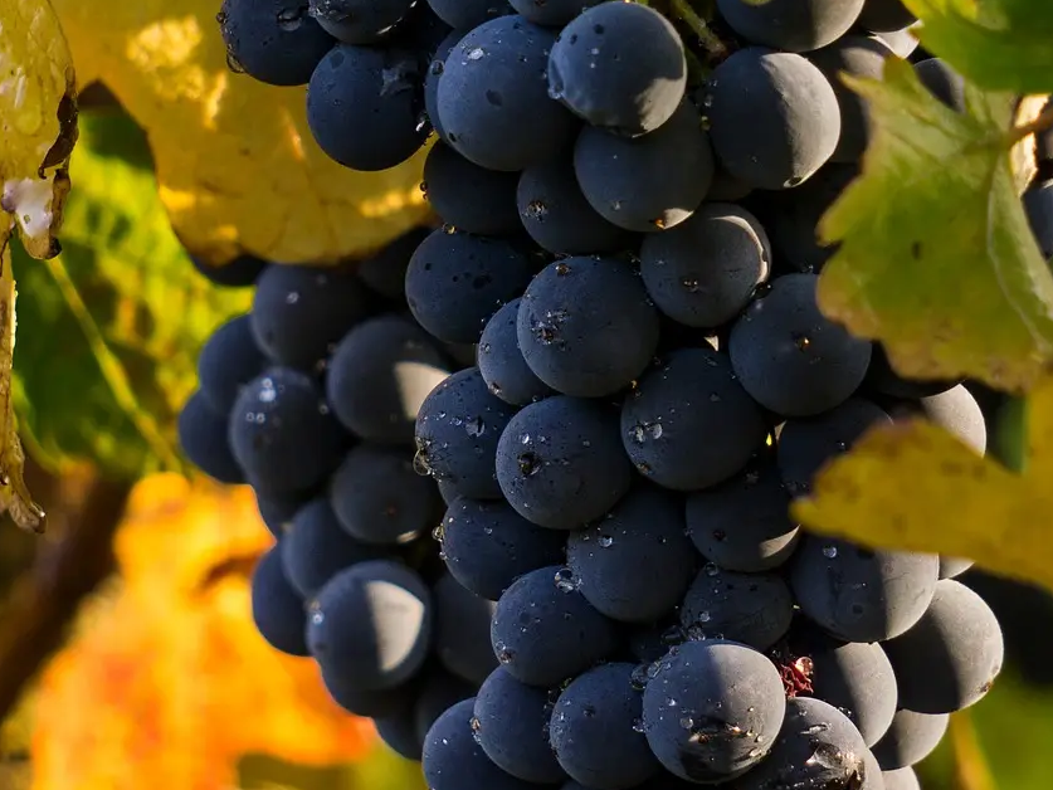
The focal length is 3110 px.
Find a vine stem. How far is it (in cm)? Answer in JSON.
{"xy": [20, 654], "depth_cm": 52.1}
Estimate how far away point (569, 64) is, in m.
0.272
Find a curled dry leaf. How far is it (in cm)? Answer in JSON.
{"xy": [18, 101], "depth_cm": 30.3}
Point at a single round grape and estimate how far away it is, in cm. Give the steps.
Position in the image: (503, 96)
Edge pixels: (493, 19), (512, 171)
Apparent size = sqrt((512 - 493)^2 + (171 - 19)^2) = 153 px
True size ≈ 1.4 cm
Depth = focal length * true size / apparent size = 3110 * 1.4 / 153 = 28.5 cm
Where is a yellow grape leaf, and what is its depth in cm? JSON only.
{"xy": [170, 688], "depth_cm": 50.8}
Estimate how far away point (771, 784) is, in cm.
28.1
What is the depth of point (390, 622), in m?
0.312
